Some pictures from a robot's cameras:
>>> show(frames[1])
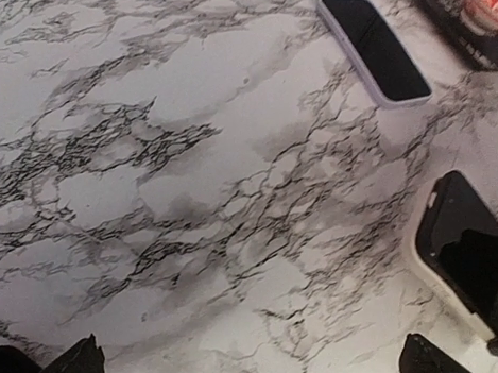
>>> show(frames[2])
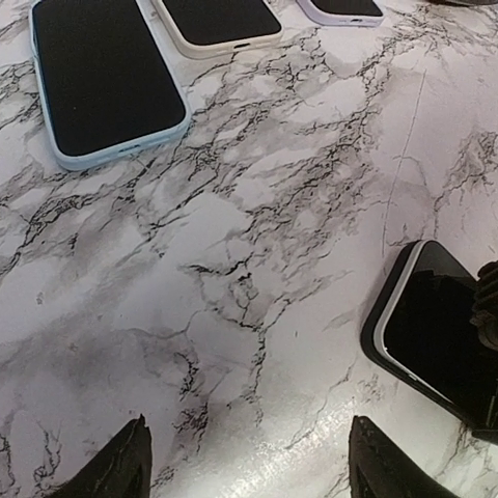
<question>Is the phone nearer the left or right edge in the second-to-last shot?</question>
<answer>right</answer>
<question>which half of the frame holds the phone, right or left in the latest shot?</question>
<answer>left</answer>
